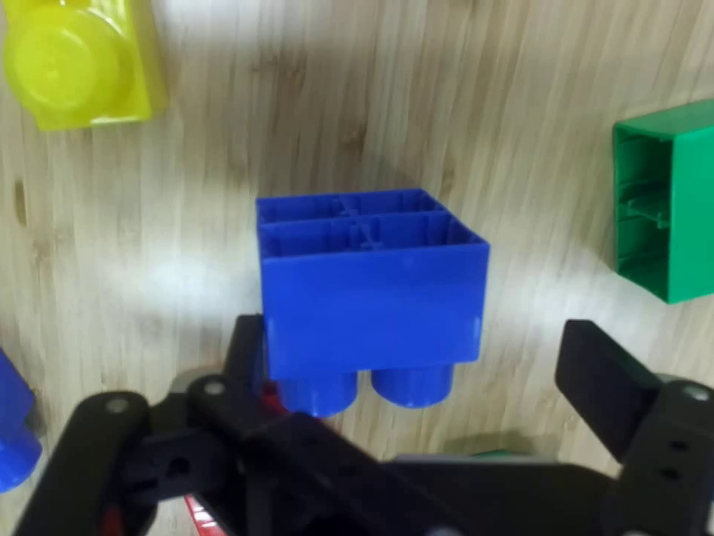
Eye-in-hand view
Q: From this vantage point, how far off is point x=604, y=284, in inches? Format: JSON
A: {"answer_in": 9}
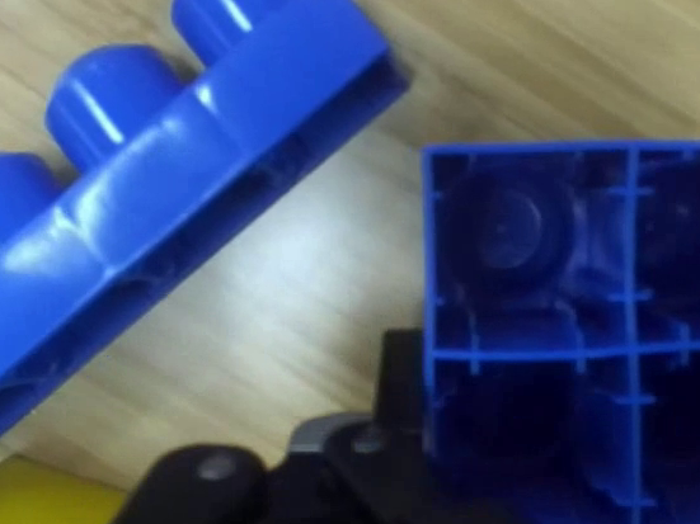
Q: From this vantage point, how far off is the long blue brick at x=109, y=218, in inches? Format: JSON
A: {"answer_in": 7}
